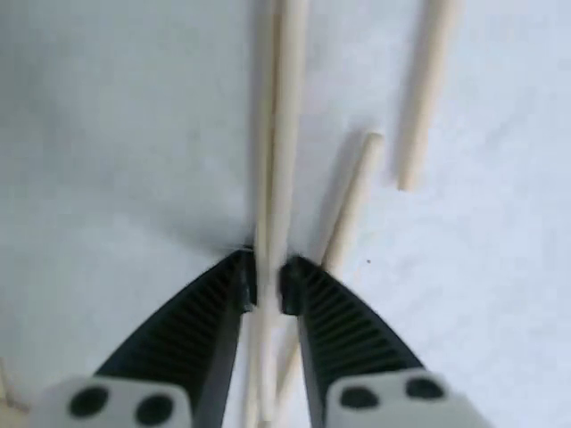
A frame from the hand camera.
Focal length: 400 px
Who's closer to the camera, the gripped chopsticks seen at (x=287, y=135) or the point at (x=275, y=406)? Answer in a sentence.

Of the gripped chopsticks seen at (x=287, y=135) and the point at (x=275, y=406), the lower depth value goes to the gripped chopsticks seen at (x=287, y=135).

Who's closer to the camera, the point at (x=359, y=378) or the point at (x=16, y=353)? Answer in a sentence.

Of the point at (x=359, y=378) and the point at (x=16, y=353), the lower depth value goes to the point at (x=359, y=378).

Who's closer to the camera, the point at (x=65, y=242) or the point at (x=136, y=399)? Answer in a sentence.

Of the point at (x=65, y=242) and the point at (x=136, y=399), the lower depth value goes to the point at (x=136, y=399).

Who's closer to the camera, the point at (x=269, y=220) or the point at (x=541, y=359)? Answer in a sentence.

Of the point at (x=269, y=220) and the point at (x=541, y=359), the lower depth value goes to the point at (x=269, y=220).

How far off is the point at (x=359, y=378) from the point at (x=16, y=353)? A rough figure will do. Reply in plain English.

Straight-line distance, the point at (x=16, y=353) to the point at (x=359, y=378): 136 mm.

I want to know how far the gripped chopsticks seen at (x=287, y=135) is from the point at (x=541, y=359). A rough figure will do. Answer in a sentence.

distance from the gripped chopsticks seen at (x=287, y=135) to the point at (x=541, y=359) is roughly 119 mm

Kindly provide the distance between the point at (x=275, y=406) and the point at (x=65, y=242). A rough figure will do. Reply in plain English.

Straight-line distance, the point at (x=275, y=406) to the point at (x=65, y=242): 96 mm.

